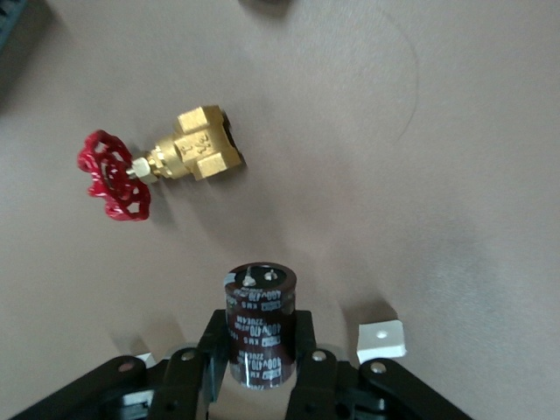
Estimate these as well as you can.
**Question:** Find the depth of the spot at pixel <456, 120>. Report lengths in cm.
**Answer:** 16.8 cm

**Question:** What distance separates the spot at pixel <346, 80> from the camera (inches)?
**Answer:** 6.8 in

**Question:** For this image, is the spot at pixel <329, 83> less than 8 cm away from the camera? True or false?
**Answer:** False

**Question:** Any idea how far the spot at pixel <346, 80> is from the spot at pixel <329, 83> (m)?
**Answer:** 0.008 m

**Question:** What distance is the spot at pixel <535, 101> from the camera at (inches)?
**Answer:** 6.3 in

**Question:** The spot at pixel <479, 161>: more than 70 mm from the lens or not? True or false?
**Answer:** True

